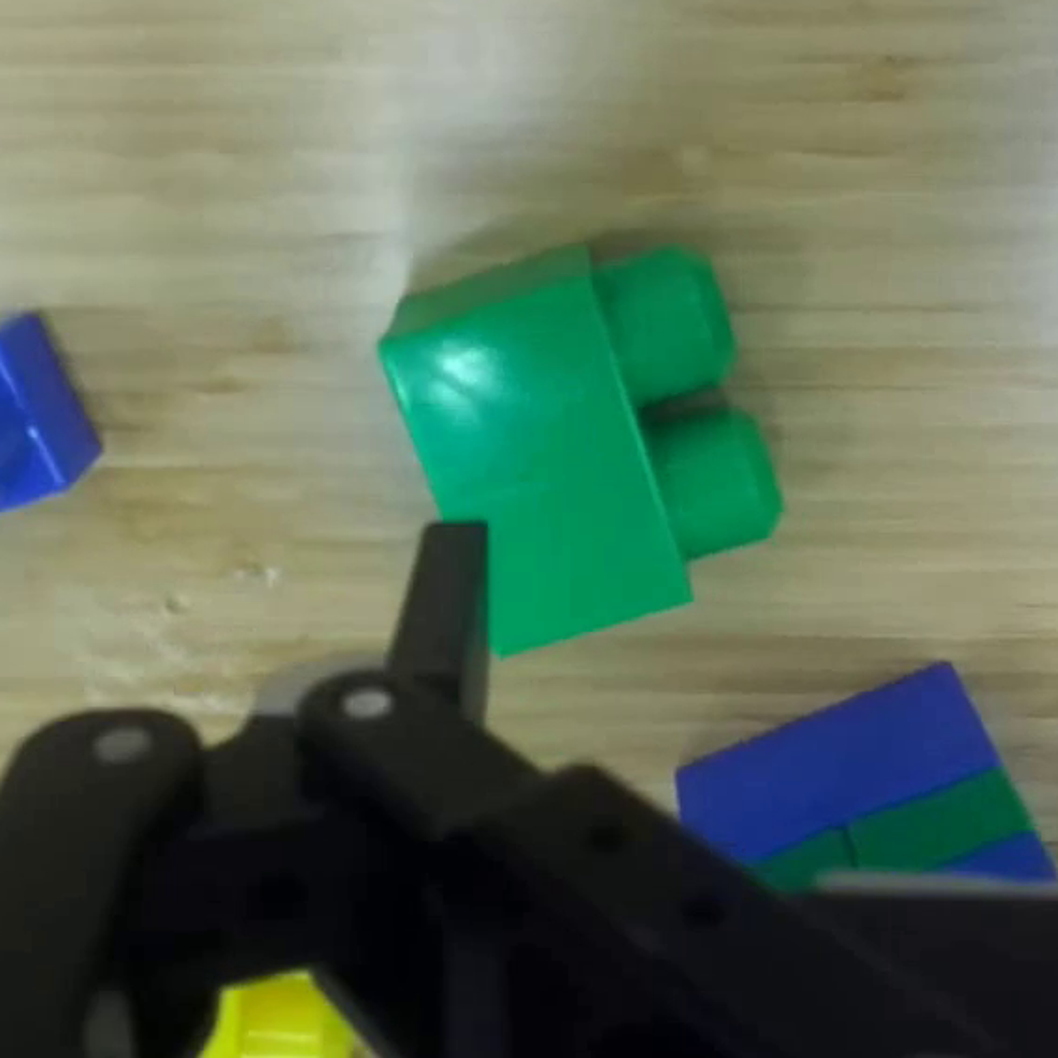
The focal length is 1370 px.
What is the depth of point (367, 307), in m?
0.261
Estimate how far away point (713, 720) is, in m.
0.295
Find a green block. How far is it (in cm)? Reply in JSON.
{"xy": [967, 815], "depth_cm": 25.1}
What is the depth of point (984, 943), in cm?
9.1
